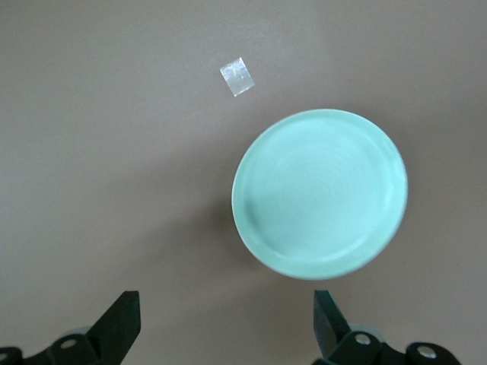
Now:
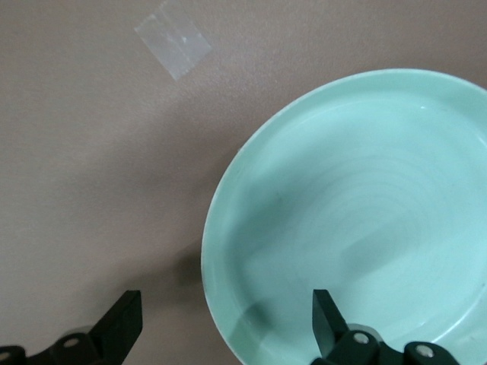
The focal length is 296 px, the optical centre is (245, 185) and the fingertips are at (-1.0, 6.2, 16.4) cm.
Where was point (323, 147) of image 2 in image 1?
[300, 139]
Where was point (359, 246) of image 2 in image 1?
[311, 194]
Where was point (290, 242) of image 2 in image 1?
[277, 186]
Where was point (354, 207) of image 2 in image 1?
[311, 173]
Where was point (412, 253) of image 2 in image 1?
[338, 202]
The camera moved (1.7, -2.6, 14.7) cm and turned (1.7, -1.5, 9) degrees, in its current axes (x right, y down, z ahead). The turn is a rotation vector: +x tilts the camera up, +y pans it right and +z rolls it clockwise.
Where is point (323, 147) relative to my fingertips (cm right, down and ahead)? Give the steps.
Same point in image 1: (300, 139)
Lens distortion: small
Without the rotation = (300, 139) rotated by (-1.7, 1.5, -9) degrees = (301, 139)
Parallax in x = 301 − 323 = -22 px
Pixels from centre = 301 − 245 = 56 px
Depth = (focal length × move right − pixels from centre × move ahead) ÷ parallax = (296 × 1.7 − 56 × 14.7) ÷ (-22) = (503.2 − 823.2) ÷ (-22) = -320 ÷ (-22) = 14.5 cm
Right of the camera = (x − centre x) × depth ÷ focal length = (323 − 245) × 14.5 ÷ 296 = 3.8 cm
Down from the camera = (y − centre y) × depth ÷ focal length = (147 − 185) × 14.5 ÷ 296 = -1.9 cm
From the fingertips = (right, down, depth) − fingertips = (3.8, -1.9, 14.5) − (-1.0, 6.2, 16.4) = (4.8, -8.1, -1.9) cm
Would closing now pinch that exact spot? no
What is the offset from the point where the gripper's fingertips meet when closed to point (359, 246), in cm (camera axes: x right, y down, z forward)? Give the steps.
Same point in image 1: (311, 194)
Lens distortion: small
Without the rotation = (311, 194) rotated by (-1.7, 1.5, -9) degrees = (321, 192)
Parallax in y = 192 − 246 = -54 px
Pixels from centre = 192 − 185 = 7 px
Depth = (focal length × move down − pixels from centre × move ahead) ÷ parallax = (296 × (-2.6) − 7 × 14.7) ÷ (-54) = (-769.6 − 102.9) ÷ (-54) = -872.5 ÷ (-54) = 16.2 cm
Right of the camera = (x − centre x) × depth ÷ focal length = (359 − 245) × 16.2 ÷ 296 = 6.2 cm
Down from the camera = (y − centre y) × depth ÷ focal length = (246 − 185) × 16.2 ÷ 296 = 3.3 cm
From the fingertips = (right, down, depth) − fingertips = (6.2, 3.3, 16.2) − (-1.0, 6.2, 16.4) = (7.2, -2.9, -0.2) cm
Would closing now pinch that exact spot? no
